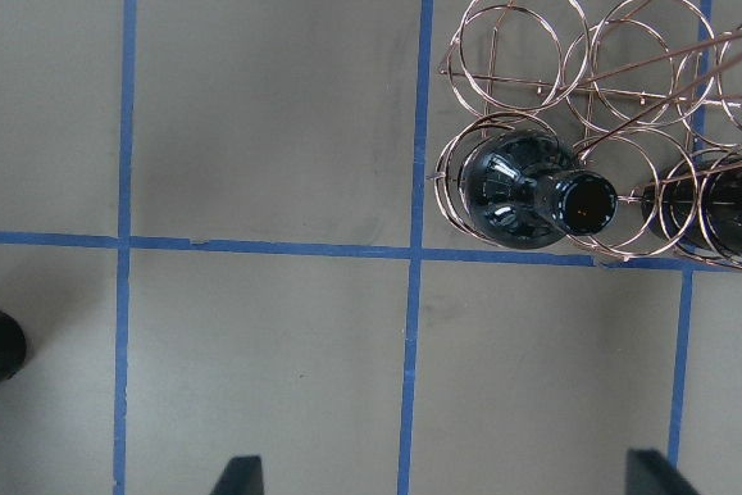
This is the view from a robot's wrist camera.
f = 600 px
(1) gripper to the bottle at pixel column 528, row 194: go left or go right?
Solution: right
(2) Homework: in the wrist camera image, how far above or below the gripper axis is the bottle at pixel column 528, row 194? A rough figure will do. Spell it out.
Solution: three inches up
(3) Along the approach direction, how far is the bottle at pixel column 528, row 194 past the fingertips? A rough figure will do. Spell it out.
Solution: seven inches
